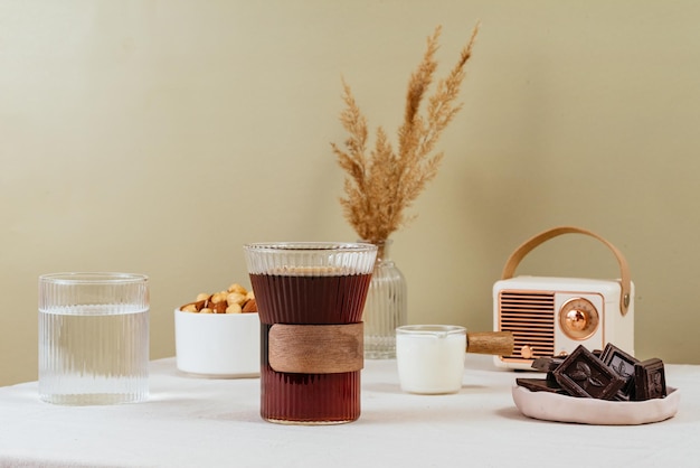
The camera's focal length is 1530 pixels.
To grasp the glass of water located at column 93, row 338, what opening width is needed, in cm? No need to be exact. 8 centimetres
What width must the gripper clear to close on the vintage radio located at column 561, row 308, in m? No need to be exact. 0.10 metres
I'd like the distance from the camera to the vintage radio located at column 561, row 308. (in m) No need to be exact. 1.24 metres
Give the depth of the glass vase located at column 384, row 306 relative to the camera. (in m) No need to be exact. 1.35 metres
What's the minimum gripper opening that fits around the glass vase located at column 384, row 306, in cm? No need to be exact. 4 centimetres
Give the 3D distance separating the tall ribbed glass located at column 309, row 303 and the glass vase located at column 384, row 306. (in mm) 328 millimetres
